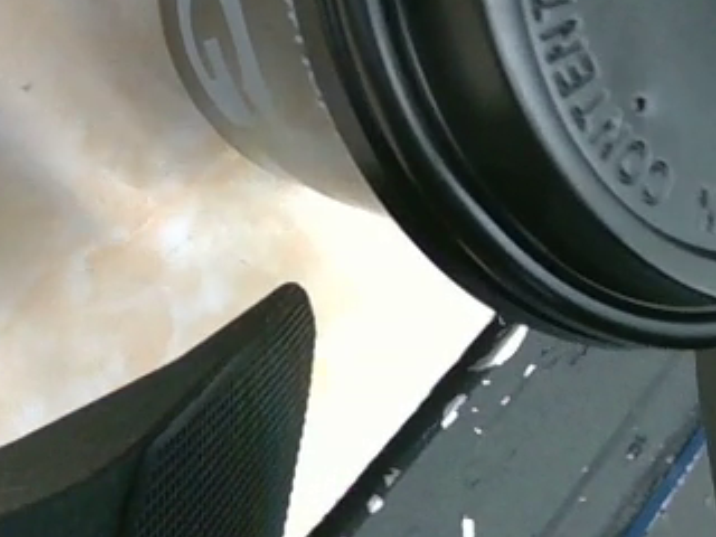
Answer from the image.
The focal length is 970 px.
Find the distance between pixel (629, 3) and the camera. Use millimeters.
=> Approximately 76 millimeters
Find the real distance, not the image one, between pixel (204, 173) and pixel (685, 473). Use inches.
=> Approximately 5.5 inches
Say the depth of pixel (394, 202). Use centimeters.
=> Approximately 8.1 centimeters
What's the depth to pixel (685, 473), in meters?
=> Approximately 0.233 meters
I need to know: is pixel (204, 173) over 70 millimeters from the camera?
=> Yes
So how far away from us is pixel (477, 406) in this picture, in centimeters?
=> Approximately 20.7 centimeters
